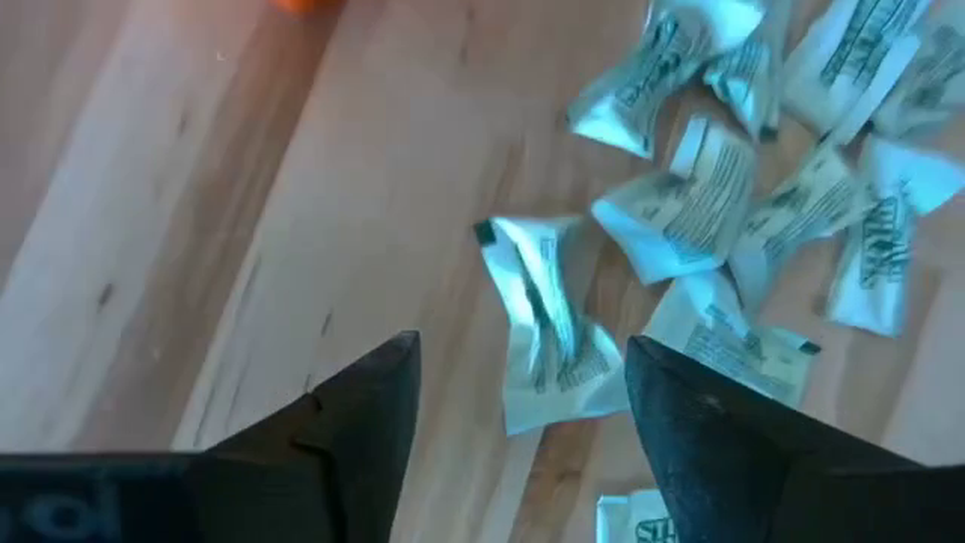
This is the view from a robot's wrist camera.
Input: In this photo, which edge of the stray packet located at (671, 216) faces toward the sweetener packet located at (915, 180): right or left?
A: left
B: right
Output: B
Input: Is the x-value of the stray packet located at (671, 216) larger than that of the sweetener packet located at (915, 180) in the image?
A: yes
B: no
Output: B
